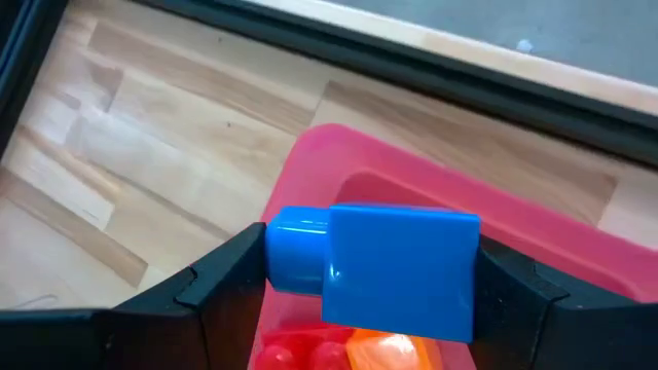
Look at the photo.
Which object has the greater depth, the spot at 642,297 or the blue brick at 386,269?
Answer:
the spot at 642,297
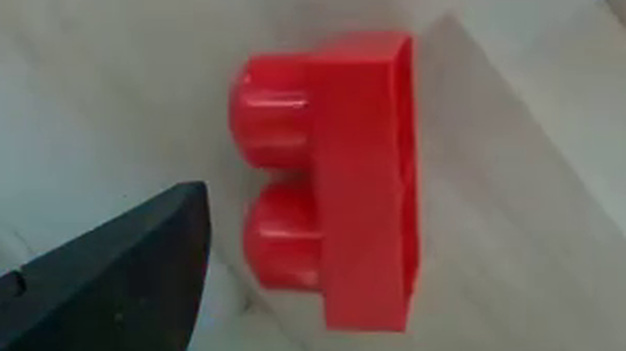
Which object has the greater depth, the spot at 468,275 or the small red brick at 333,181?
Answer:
the spot at 468,275
